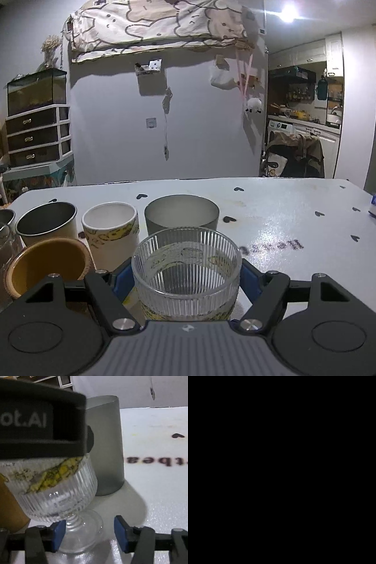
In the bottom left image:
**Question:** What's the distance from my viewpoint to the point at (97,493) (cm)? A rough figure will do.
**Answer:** 22cm

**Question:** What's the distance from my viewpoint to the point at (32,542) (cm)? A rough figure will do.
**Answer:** 8cm

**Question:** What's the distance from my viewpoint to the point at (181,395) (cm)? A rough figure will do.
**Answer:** 96cm

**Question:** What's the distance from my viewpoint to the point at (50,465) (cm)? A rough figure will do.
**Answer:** 10cm

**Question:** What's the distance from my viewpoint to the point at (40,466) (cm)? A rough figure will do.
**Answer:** 10cm

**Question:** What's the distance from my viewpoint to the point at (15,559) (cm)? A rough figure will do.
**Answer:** 16cm

